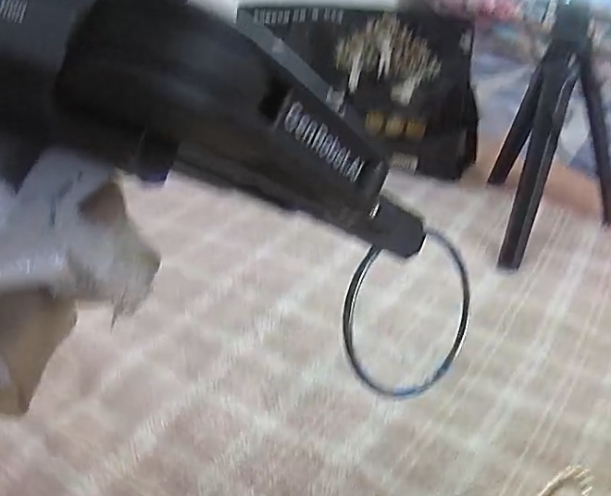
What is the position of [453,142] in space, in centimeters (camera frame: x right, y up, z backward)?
(12.2, 9.4, -47.3)

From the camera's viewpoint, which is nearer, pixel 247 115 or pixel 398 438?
pixel 247 115

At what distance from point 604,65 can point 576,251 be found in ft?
2.561

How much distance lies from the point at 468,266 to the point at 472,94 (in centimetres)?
17.9

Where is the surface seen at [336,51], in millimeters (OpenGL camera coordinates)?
(24, 182, -500)

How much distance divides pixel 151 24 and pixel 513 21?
1107mm

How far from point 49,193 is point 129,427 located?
181 millimetres

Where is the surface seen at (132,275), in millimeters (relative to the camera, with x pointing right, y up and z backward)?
(-38, -5, -123)

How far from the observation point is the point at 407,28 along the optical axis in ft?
1.505

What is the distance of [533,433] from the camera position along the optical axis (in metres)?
0.247

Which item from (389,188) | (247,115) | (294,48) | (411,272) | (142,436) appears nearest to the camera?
(247,115)

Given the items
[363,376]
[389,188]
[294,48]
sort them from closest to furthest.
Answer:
[363,376] < [389,188] < [294,48]

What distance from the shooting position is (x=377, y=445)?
24.7 centimetres

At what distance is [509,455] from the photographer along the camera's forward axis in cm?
23.6

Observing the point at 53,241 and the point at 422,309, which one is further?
the point at 422,309

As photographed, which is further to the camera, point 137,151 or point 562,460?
point 562,460

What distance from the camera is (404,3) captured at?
45.62 inches

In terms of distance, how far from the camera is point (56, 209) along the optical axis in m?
0.117

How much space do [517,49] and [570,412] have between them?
0.974 metres

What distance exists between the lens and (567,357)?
292mm

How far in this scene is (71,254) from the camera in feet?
0.377

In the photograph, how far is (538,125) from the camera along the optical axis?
0.370 meters

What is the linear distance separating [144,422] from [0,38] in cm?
22.2
